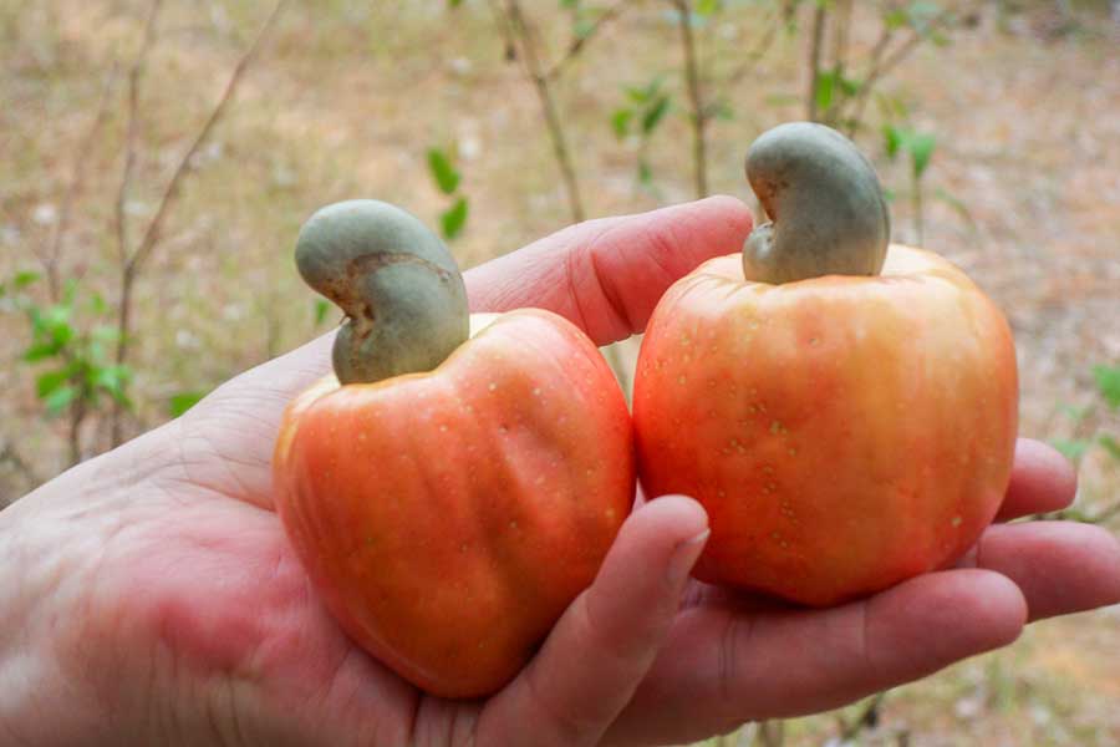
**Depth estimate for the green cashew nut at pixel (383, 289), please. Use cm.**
34.5

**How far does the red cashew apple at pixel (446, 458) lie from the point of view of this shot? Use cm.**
33.2

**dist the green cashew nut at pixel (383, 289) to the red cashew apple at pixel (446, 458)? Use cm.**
3.6

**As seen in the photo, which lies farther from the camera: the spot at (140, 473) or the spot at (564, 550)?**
spot at (140, 473)

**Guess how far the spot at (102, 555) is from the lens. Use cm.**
39.7

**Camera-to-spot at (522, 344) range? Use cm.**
34.6

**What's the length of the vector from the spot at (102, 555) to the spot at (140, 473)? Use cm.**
3.0

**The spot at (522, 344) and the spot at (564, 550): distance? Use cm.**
3.9

